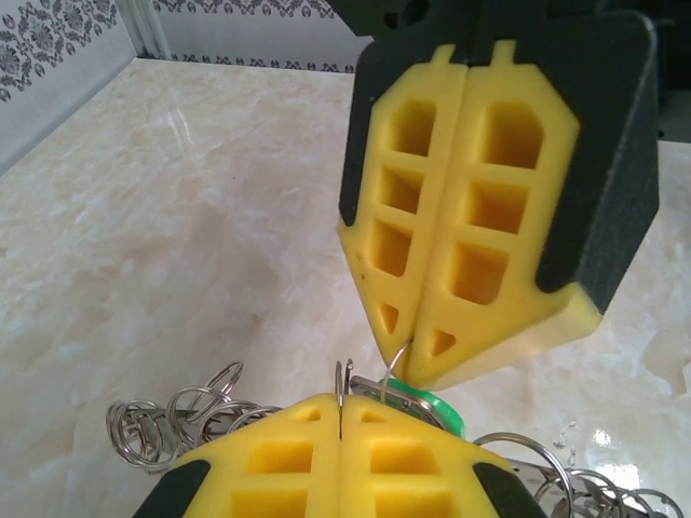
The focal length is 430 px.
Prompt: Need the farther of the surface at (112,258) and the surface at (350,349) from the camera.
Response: The surface at (112,258) is more distant.

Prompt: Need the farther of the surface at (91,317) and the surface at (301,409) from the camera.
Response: The surface at (91,317) is more distant.

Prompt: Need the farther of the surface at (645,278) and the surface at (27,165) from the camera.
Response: The surface at (27,165) is more distant.

